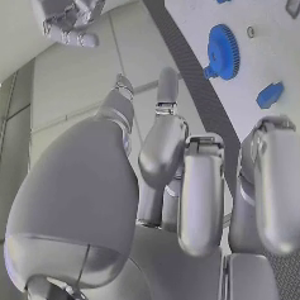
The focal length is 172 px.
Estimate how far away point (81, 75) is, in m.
1.30
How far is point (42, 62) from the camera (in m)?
1.48
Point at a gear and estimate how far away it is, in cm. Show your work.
Location: (224, 52)
Edge pixels: (220, 77), (227, 27)
Apparent size = √((227 - 220)² + (77 - 27)²) = 50 px
Physical size ≈ 5.3 cm
Distance = focal length × physical size / apparent size = 172 × 5.3 / 50 = 18.2 cm
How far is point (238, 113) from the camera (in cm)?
21.7
